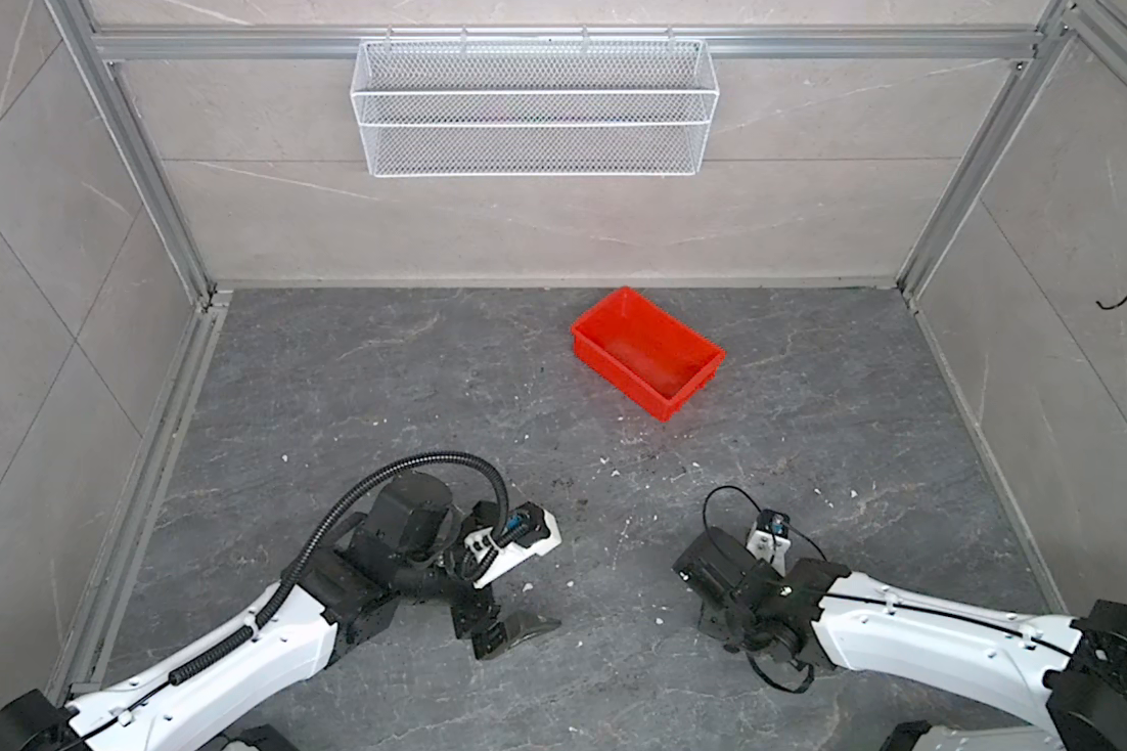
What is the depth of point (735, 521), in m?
0.964
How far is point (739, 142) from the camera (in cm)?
106.2
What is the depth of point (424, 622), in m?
0.883
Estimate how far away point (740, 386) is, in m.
1.105
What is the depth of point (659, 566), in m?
0.927
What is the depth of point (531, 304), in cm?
121.4
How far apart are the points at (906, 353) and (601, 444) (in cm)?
51.6
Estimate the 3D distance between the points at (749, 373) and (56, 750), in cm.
94.0
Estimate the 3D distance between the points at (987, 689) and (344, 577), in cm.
47.3
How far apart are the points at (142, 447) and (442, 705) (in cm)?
60.0
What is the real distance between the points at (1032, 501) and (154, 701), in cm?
107.4
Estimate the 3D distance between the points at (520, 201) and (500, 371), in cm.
26.7
